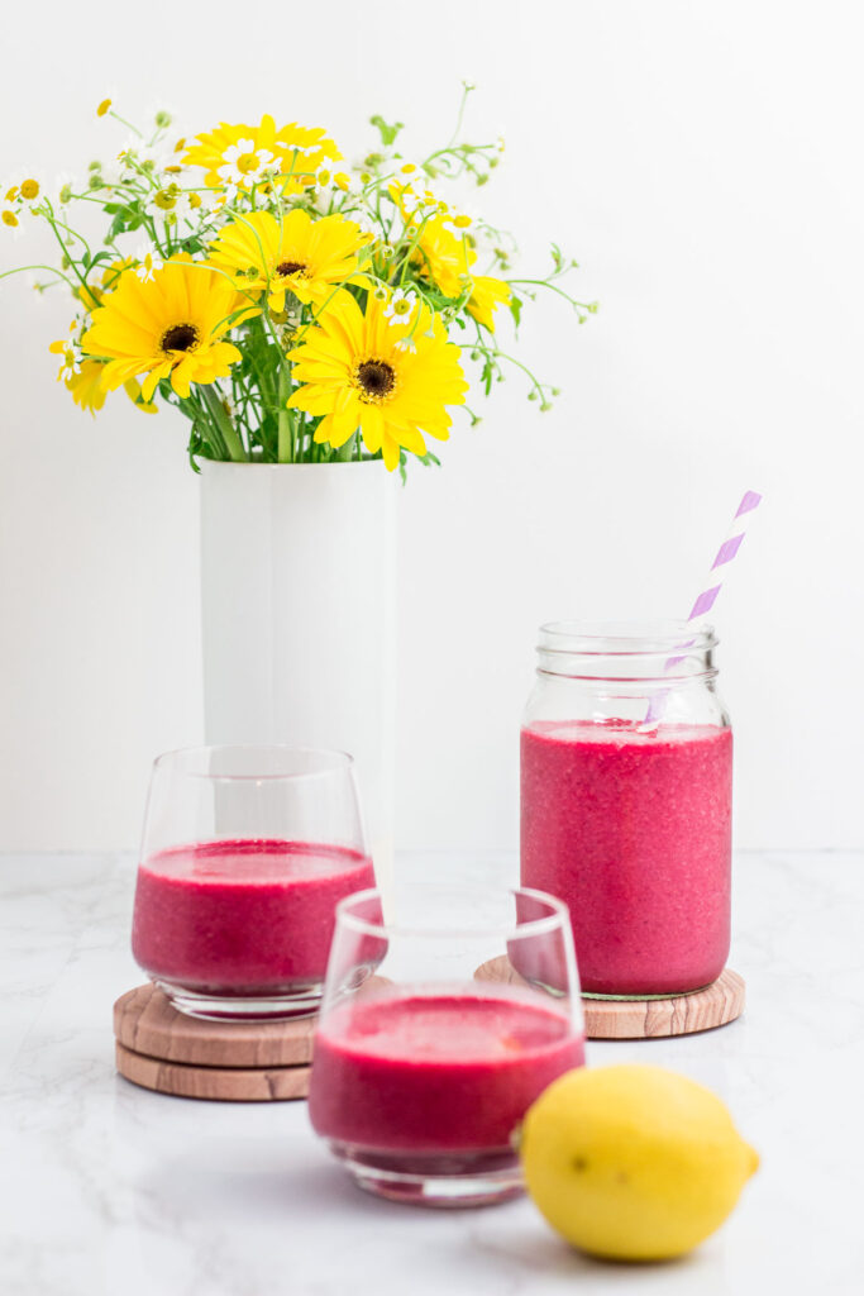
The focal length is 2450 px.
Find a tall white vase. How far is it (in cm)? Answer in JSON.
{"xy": [302, 615], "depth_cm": 102.1}
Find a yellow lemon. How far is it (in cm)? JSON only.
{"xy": [634, 1162], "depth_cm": 73.0}
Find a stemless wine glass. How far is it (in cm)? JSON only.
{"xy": [442, 1038], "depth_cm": 76.9}
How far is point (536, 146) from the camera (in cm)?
118.9
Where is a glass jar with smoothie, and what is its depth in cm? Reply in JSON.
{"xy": [633, 801], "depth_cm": 91.9}
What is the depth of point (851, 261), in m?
1.207
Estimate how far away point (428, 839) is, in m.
1.237
